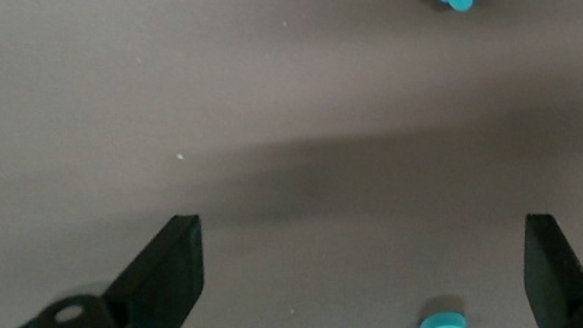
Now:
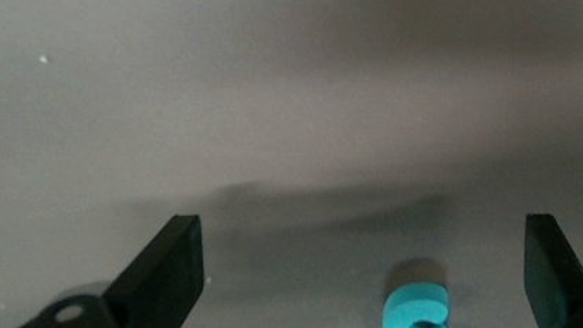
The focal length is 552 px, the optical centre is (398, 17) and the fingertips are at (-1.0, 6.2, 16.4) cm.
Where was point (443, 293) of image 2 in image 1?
[462, 320]
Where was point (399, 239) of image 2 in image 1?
[431, 282]
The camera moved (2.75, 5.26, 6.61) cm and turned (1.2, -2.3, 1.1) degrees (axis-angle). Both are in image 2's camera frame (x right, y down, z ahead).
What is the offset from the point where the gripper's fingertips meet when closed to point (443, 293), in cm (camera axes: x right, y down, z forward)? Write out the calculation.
Match in image 1: (462, 320)
Lens distortion: small
With the camera's turn undone = (462, 320) rotated by (-1.2, 2.3, -1.1) degrees = (492, 335)
Disparity in x = 492 - 443 = 49 px
Pixels from centre = 492 - 398 = 94 px
Depth = (focal length × move right - pixels from centre × move ahead) / disparity = (552 × 2.75 - 94 × 6.61) / 49 = (1518 - 621.34) / 49 = 896.66 / 49 = 18.3 cm
Right of the camera = (x - centre x) × depth / focal length = (443 - 398) × 18.3 / 552 = 1.5 cm
Down from the camera = (y - centre y) × depth / focal length = (293 - 17) × 18.3 / 552 = 9.2 cm
Offset = (right, down, depth) - fingertips = (1.5, 9.2, 18.3) - (-1.0, 6.2, 16.4) = (2.5, 3.0, 1.9) cm
Between the fingers? no
